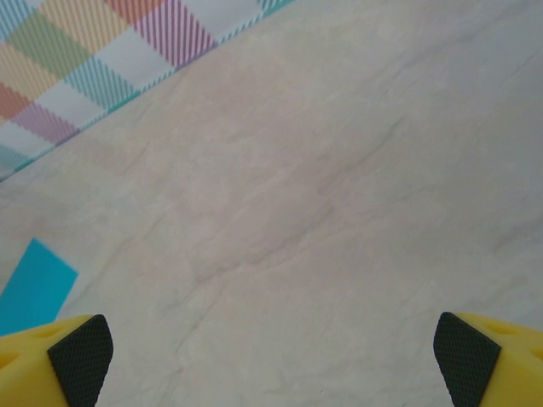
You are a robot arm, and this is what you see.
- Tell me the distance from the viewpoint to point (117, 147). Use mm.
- 528 millimetres
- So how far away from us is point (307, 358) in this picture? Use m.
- 0.249 metres
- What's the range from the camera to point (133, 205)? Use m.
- 0.443 metres
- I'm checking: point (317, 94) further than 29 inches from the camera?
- no
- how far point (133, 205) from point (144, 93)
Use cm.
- 21.4 centimetres
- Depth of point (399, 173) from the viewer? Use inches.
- 10.5 inches
